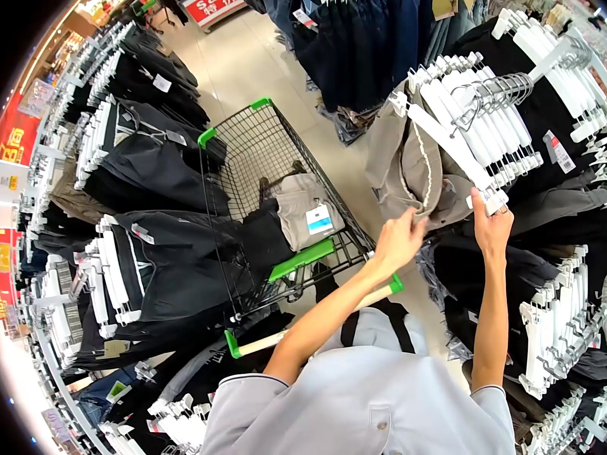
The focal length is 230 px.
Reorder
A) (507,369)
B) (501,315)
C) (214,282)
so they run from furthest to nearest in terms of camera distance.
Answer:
1. (214,282)
2. (507,369)
3. (501,315)

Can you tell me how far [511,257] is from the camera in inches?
16.31

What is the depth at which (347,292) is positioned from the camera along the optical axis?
40.8 centimetres

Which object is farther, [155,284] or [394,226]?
[155,284]

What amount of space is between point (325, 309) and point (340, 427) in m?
0.23

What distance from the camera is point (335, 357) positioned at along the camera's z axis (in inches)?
13.20

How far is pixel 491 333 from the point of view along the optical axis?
284mm

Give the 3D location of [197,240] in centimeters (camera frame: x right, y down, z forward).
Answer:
(-39.8, 4.2, 80.7)

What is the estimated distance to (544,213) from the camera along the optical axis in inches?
12.47

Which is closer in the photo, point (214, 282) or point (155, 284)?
point (155, 284)

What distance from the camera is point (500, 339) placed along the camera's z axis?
0.900ft

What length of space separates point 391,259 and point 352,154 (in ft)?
4.20

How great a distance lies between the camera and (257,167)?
1158 mm

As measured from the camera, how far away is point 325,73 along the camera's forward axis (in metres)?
0.80

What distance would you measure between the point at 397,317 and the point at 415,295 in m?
0.97

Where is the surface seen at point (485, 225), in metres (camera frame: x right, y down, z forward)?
(0.303, -0.009, 0.303)

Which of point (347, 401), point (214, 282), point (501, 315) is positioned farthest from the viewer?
point (214, 282)

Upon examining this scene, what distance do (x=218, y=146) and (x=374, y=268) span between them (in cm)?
95.9

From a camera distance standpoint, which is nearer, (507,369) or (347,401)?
(347,401)

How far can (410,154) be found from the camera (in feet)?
1.59

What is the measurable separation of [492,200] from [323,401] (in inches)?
15.10

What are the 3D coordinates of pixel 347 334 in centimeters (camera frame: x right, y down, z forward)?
(9.1, 23.0, 45.4)

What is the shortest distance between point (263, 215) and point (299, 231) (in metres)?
0.17
